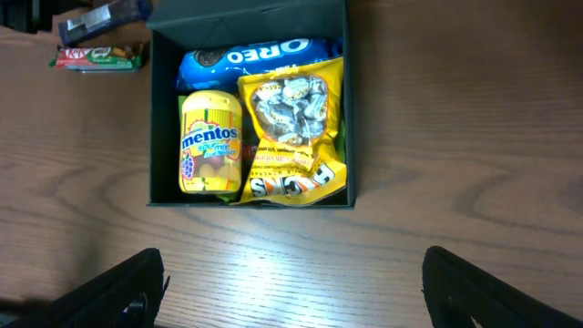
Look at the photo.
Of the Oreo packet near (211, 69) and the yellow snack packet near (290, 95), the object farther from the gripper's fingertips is the Oreo packet.
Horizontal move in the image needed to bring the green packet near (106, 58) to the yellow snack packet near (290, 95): right.
